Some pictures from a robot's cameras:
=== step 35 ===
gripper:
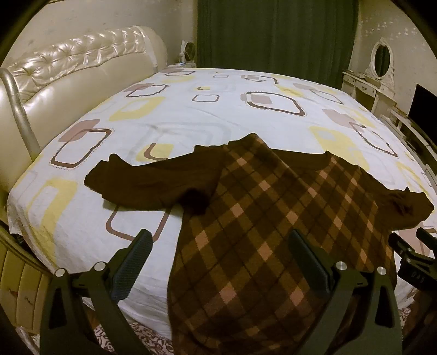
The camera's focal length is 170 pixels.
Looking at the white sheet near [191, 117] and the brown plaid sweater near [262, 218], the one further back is the white sheet.
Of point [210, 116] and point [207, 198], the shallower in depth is point [207, 198].
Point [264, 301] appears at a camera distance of 6 in.
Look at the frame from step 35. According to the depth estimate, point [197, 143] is 15 in from the camera.
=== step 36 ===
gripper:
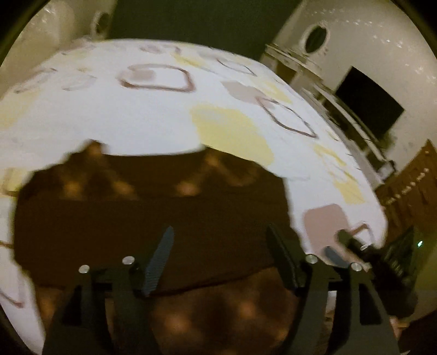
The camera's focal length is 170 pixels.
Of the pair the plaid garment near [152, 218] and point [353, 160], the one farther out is point [353, 160].
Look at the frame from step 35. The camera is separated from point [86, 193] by 10 in.
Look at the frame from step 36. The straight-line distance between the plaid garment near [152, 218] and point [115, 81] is 18 in.
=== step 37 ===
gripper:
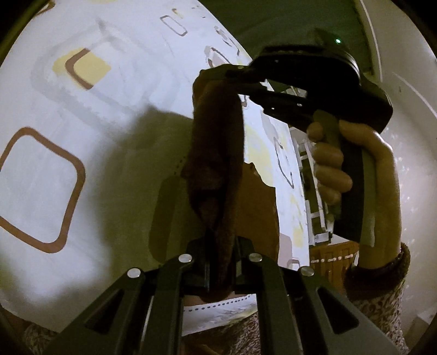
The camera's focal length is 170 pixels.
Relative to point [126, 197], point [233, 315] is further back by 3 in.
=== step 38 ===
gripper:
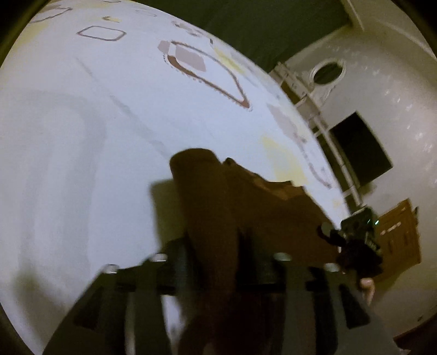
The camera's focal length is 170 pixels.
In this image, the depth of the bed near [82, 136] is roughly 3 in.
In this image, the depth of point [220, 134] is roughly 7 in.
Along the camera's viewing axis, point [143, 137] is 5 in out.
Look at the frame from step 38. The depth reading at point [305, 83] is 81 in.
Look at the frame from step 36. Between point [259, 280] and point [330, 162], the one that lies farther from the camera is point [330, 162].
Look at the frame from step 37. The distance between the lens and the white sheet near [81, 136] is 5 in.
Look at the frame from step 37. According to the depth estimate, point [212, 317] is 7 in from the camera.
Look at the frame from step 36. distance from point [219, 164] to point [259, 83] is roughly 26 in
